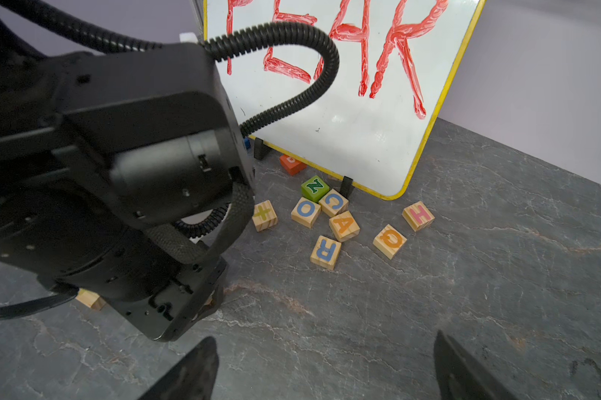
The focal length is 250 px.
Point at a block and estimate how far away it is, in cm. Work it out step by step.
Location: (343, 225)
Opposite edges: (338, 214), (350, 238)
Apparent span = √((350 - 338)² + (238 - 214)²) = 27 px
Actual span ≈ 3.4 cm
Distance from the camera = focal length × actual span / apparent span = 250 × 3.4 / 27 = 31.5 cm
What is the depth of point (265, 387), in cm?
24.0
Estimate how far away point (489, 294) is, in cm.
29.6
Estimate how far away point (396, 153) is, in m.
0.31
